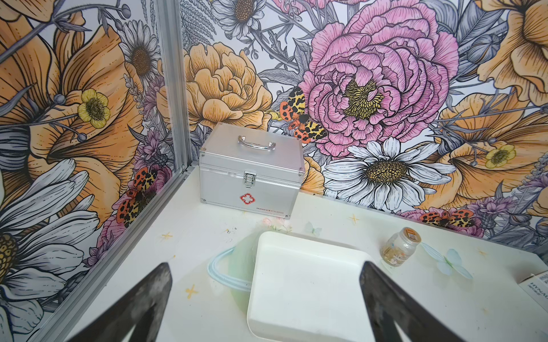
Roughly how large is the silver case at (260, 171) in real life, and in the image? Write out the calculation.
Physical size ~ 24.9 cm
Opposite edges: (199, 160), (303, 180)
Size in pixels = sqrt((303 - 199)**2 + (180 - 160)**2) = 106 px
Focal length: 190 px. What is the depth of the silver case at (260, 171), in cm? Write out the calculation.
Distance from the camera = focal length * physical size / size in pixels = 190 * 24.9 / 106 = 44.6 cm
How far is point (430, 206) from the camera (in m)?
0.607
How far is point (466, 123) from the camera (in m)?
0.465
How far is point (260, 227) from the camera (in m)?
0.503
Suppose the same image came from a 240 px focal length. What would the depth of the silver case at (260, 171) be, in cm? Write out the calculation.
Distance from the camera = focal length * physical size / size in pixels = 240 * 24.9 / 106 = 56.4 cm
